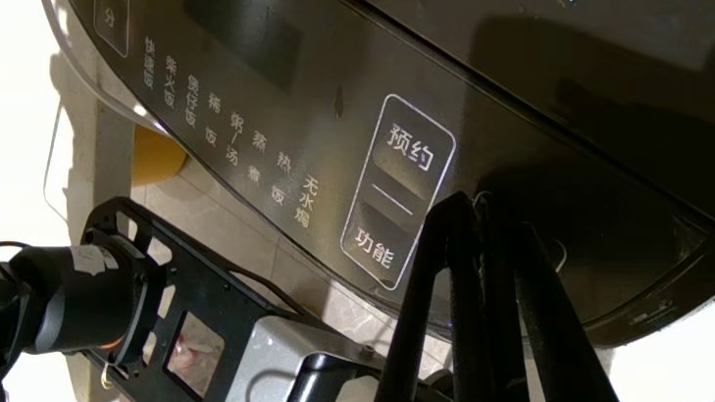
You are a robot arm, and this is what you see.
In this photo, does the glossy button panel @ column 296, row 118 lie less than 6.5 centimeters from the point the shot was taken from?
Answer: No
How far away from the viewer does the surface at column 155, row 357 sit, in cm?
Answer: 54.2 centimeters
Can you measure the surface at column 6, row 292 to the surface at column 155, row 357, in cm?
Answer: 13.2 centimeters
